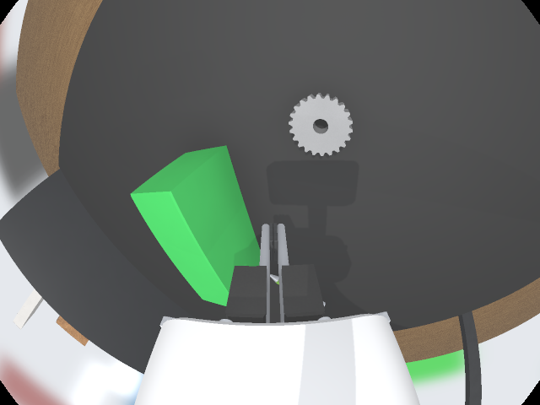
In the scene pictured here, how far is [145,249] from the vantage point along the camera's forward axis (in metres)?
0.35

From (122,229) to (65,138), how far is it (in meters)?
0.23

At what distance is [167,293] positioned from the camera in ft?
1.59

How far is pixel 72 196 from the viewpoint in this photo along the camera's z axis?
38.1cm

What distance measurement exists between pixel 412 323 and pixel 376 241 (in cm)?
25.0

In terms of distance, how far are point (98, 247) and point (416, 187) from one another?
0.69 m

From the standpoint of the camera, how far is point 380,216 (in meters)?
0.16

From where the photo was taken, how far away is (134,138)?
187 millimetres

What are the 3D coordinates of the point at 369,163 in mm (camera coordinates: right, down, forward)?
(74, -29, 135)

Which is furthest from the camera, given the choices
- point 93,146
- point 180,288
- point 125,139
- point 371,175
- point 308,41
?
point 180,288

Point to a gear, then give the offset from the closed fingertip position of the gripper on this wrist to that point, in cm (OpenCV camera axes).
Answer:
(319, 135), offset (2.9, -6.5, -2.0)

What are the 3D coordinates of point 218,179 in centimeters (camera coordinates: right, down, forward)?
(-4.0, -1.8, 15.2)

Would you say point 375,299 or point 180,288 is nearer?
point 375,299

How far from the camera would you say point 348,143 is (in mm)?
132

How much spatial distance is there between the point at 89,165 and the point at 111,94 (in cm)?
17.9

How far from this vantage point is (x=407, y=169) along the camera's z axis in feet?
0.42

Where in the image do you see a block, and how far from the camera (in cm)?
(200, 220), 13.1 cm

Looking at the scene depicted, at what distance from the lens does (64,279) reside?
0.990ft

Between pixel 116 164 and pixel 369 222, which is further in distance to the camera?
pixel 116 164
